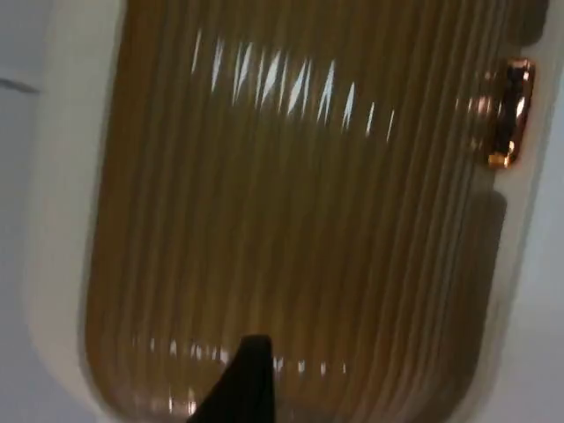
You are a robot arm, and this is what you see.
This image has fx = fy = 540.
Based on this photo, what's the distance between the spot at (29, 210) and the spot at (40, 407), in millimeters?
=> roughly 203 mm
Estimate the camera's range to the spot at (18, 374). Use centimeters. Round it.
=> Roughly 51 cm.
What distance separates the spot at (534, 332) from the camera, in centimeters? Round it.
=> Looks like 34 cm.
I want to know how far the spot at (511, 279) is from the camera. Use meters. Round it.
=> Its depth is about 0.35 m.
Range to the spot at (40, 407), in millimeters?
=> Close to 538 mm.
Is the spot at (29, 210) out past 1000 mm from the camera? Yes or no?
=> No.
